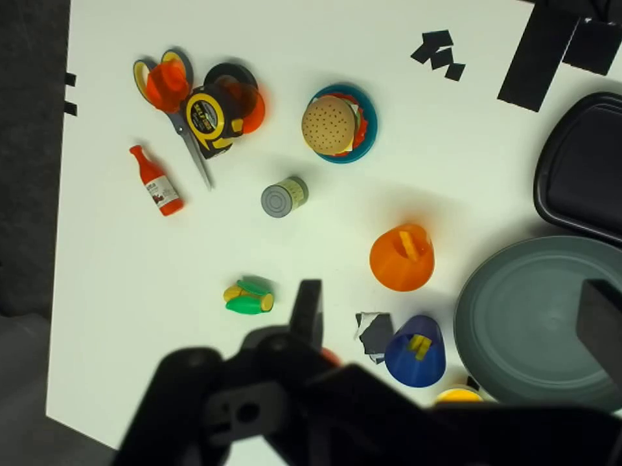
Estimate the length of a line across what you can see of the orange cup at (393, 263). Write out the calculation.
True size ~ 8.4 cm
Edges: (372, 273), (432, 246)
Size in pixels = sqrt((432 - 372)**2 + (273 - 246)**2) = 66 px
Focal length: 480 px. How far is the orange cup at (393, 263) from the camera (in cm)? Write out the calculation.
Depth = focal length * true size / size in pixels = 480 * 8.4 / 66 = 61.1 cm
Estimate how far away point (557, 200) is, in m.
0.564
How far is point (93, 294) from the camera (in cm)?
81.8
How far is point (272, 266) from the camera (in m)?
0.708
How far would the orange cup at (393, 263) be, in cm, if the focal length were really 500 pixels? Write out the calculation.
Depth = focal length * true size / size in pixels = 500 * 8.4 / 66 = 63.6 cm
